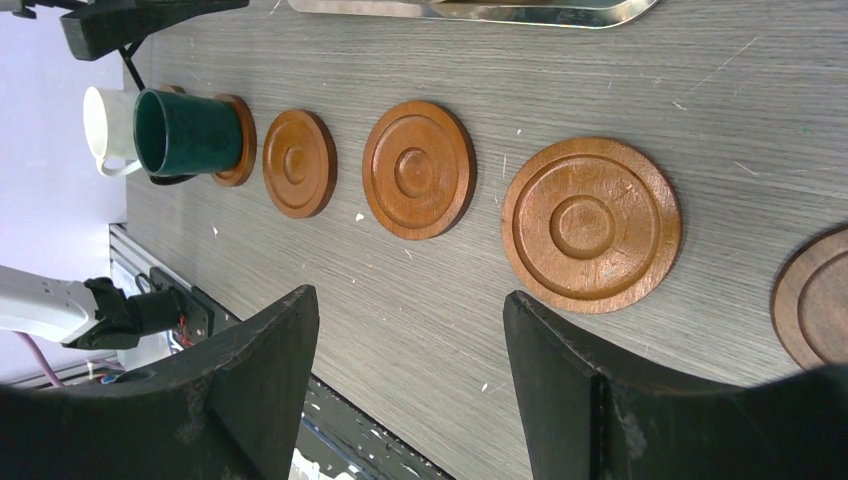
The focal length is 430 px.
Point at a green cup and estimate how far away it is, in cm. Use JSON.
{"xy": [186, 127], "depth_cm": 45.1}
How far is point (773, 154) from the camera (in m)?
0.214
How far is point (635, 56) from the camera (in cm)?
24.6
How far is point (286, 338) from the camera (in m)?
0.114
